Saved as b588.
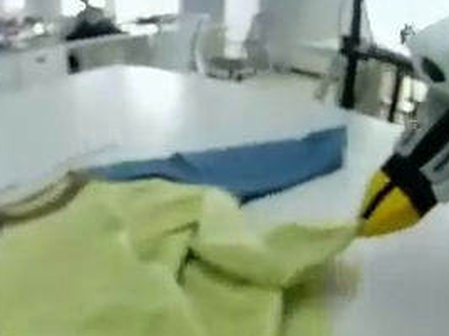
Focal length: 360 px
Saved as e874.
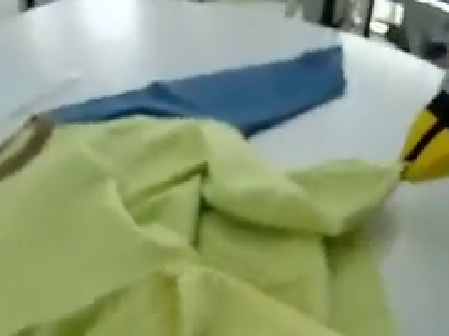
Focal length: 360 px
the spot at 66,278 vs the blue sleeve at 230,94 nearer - The spot at 66,278
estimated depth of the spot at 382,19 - 237.1 centimeters
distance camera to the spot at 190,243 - 20.5 centimeters
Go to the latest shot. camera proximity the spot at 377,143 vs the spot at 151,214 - The spot at 151,214
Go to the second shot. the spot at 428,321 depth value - 18.1 centimeters
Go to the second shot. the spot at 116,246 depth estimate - 20.8 centimeters
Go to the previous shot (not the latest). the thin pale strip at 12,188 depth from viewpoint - 39.8 centimeters
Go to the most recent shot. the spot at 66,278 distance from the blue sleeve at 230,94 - 26.5 centimeters
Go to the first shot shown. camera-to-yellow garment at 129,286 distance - 23.1 centimeters
